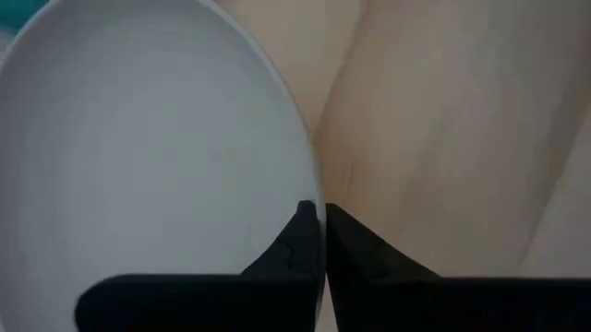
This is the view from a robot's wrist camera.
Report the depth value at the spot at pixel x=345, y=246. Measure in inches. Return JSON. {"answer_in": 2.9}
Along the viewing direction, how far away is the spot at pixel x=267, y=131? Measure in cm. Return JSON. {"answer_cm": 12.1}
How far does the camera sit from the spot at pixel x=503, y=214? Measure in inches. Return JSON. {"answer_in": 6.7}
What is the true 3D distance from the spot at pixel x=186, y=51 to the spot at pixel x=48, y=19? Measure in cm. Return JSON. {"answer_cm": 6.7}
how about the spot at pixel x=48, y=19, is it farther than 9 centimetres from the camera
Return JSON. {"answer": true}
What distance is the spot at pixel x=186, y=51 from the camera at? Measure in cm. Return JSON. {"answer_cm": 12.8}
